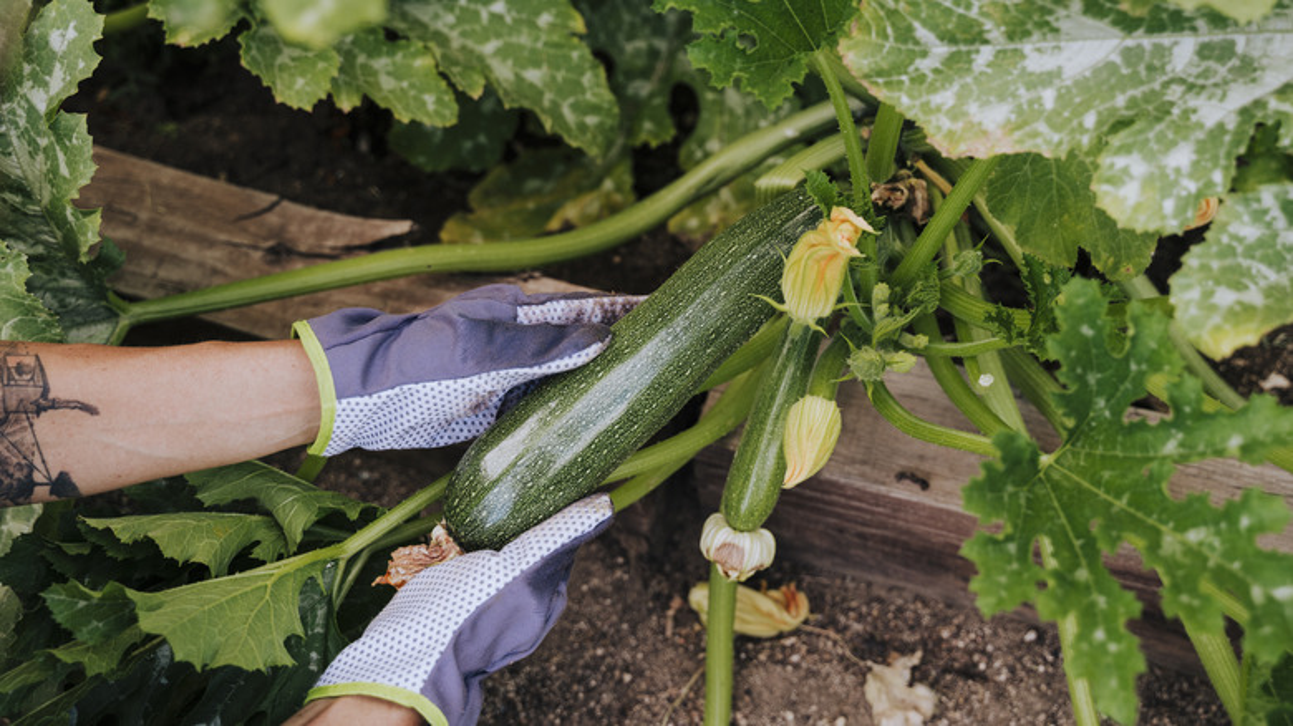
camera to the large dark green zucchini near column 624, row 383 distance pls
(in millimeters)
750 millimeters
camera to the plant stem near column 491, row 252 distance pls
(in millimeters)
912 millimeters
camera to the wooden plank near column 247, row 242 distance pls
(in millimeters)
995 millimeters
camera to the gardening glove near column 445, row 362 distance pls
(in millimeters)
746 millimeters
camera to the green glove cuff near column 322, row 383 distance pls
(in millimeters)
737 millimeters
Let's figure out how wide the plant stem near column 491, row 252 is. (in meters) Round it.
0.02 meters
